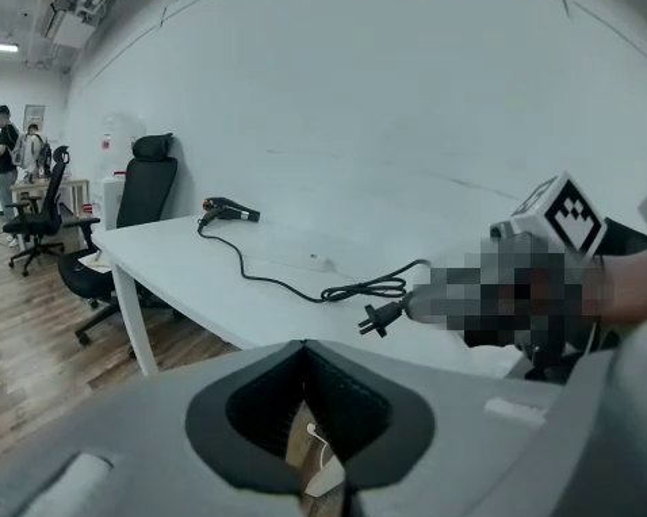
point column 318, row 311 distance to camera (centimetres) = 35
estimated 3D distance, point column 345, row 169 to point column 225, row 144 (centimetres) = 62
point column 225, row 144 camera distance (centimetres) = 84
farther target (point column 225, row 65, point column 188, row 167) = point column 188, row 167
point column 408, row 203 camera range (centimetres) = 69
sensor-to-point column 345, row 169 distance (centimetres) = 72
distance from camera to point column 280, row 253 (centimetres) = 52
